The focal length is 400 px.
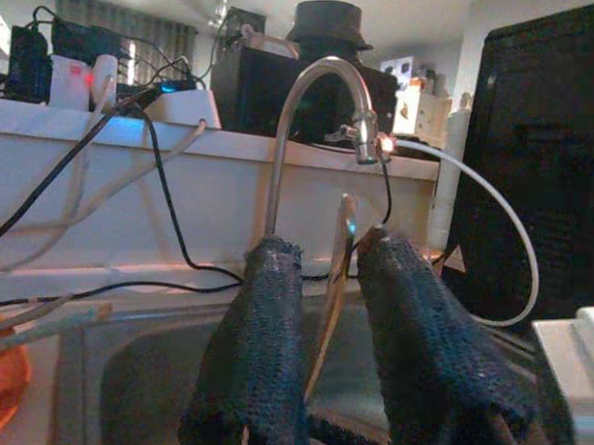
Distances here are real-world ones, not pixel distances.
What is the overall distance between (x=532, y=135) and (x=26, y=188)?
62.7 centimetres

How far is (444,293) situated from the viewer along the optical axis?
7.2 centimetres

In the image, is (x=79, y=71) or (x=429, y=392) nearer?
(x=429, y=392)

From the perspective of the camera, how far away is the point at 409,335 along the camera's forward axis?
0.07m

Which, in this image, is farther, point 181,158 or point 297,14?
point 297,14

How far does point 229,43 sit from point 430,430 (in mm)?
756

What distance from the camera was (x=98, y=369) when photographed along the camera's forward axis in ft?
1.18

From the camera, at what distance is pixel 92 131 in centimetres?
41.9

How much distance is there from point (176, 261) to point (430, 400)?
0.52m

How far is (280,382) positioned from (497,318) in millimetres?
606

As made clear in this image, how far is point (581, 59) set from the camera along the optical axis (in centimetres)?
46.9

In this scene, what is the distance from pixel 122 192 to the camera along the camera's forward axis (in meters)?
0.48

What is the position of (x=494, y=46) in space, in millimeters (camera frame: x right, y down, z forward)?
(281, -250, 551)

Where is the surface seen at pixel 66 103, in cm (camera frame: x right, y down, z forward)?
(-28.3, -14.7, 47.5)

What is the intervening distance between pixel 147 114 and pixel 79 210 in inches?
5.62

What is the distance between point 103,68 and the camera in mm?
452

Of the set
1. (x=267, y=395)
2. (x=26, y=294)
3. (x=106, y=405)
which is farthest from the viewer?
(x=26, y=294)

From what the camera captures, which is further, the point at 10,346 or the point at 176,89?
the point at 176,89

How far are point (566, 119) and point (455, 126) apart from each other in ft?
0.52

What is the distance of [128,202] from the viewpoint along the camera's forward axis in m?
0.49

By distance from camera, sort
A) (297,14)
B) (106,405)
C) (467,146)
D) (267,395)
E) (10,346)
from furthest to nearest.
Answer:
1. (297,14)
2. (467,146)
3. (106,405)
4. (10,346)
5. (267,395)

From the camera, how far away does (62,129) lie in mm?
430

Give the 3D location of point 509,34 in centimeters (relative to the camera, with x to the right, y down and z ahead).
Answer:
(29.4, -26.1, 53.7)
